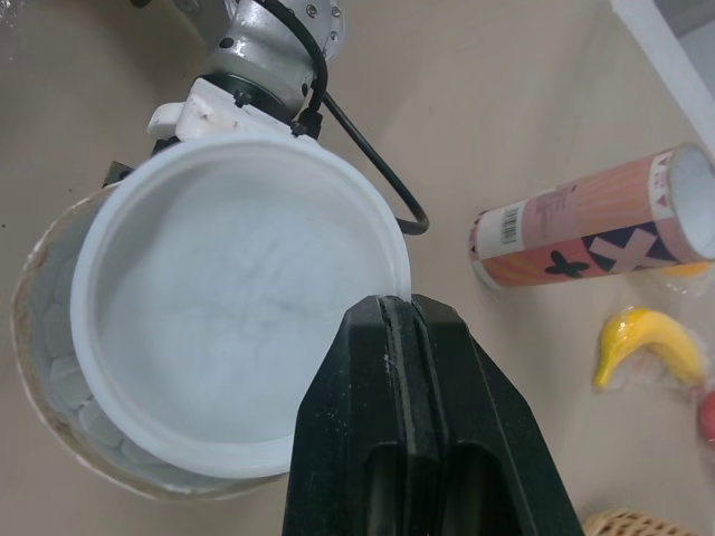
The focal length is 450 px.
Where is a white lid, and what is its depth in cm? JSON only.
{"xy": [235, 318], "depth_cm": 10.8}
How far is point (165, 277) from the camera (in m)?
0.100
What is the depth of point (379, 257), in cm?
10.9
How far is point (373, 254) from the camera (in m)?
0.110
